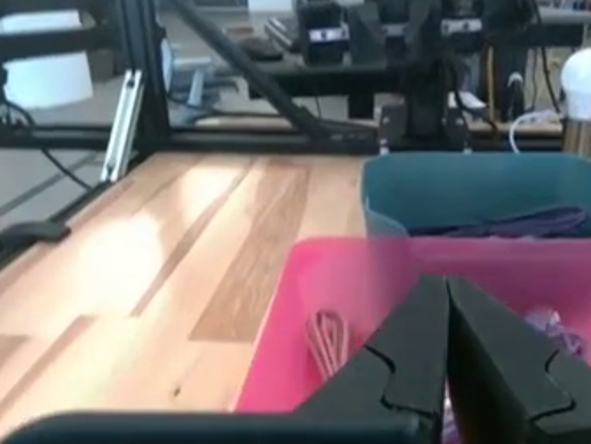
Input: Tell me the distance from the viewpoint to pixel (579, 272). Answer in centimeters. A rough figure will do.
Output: 36 cm from the camera.
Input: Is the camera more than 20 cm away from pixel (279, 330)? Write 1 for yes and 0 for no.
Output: 1
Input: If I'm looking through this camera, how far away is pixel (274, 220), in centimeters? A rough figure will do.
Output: That's 57 cm.
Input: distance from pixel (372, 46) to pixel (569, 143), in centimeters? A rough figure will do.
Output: I'd say 25 cm.
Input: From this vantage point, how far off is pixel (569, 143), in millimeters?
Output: 597 mm or so.
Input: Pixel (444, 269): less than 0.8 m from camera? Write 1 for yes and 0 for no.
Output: 1
